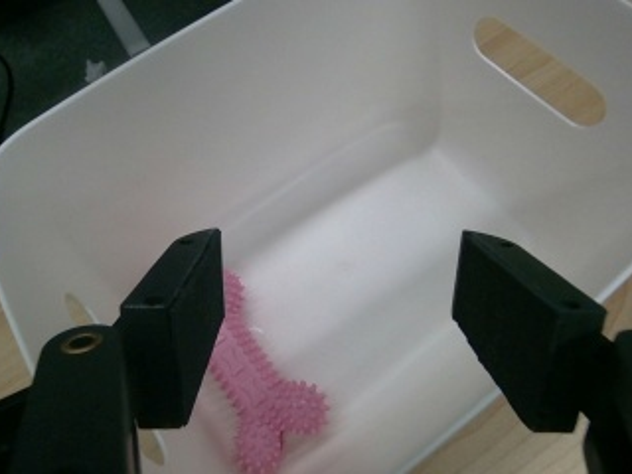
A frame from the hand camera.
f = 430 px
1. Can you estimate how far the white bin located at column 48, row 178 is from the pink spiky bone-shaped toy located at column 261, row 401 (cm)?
15.4 cm
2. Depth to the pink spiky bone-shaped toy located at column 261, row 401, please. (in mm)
234 mm
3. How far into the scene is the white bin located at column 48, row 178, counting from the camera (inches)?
7.2 in
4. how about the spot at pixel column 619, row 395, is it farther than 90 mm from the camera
no
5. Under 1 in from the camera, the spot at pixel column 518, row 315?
no
